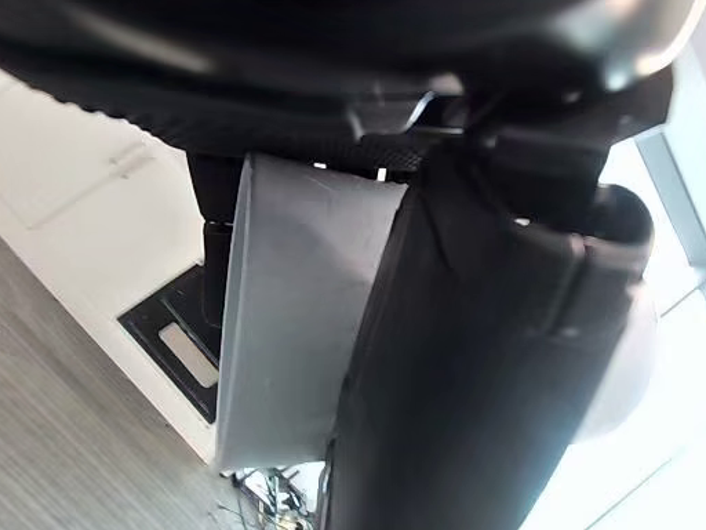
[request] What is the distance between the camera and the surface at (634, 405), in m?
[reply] 0.107m
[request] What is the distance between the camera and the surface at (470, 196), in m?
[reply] 0.053m
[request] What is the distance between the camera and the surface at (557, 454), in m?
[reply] 0.060m
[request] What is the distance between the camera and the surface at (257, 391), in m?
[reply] 0.088m
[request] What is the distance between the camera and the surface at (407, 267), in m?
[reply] 0.061m
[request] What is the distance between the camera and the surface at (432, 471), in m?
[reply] 0.063m
